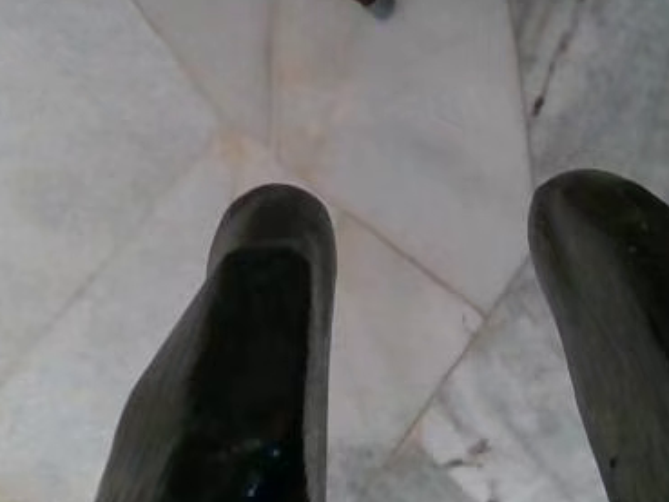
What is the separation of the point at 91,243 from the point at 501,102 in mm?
421

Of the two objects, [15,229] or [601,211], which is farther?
[15,229]

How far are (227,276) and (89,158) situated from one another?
670mm

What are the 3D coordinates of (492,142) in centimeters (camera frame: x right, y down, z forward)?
(15.8, -10.9, 72.4)

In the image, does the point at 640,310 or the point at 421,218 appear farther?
the point at 421,218

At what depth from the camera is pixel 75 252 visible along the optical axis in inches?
26.92

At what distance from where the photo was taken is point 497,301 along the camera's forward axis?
69.7 cm

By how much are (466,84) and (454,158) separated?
0.081 m

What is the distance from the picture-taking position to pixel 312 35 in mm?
730

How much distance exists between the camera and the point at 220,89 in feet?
2.345

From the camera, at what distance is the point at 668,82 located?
750 millimetres

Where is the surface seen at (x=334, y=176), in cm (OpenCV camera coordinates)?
(0.1, -7.2, 70.8)

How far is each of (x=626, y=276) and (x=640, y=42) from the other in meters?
0.779

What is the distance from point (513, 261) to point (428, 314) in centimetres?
9.8

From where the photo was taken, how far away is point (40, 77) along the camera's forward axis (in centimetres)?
70.9

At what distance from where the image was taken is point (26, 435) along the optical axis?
0.658 metres

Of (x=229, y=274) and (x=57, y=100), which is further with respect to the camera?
(x=57, y=100)

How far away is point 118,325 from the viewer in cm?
67.6

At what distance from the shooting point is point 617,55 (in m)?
0.752

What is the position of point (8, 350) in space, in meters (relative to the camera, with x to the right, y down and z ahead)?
(-0.291, 0.088, 0.668)

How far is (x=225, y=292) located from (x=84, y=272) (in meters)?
0.650
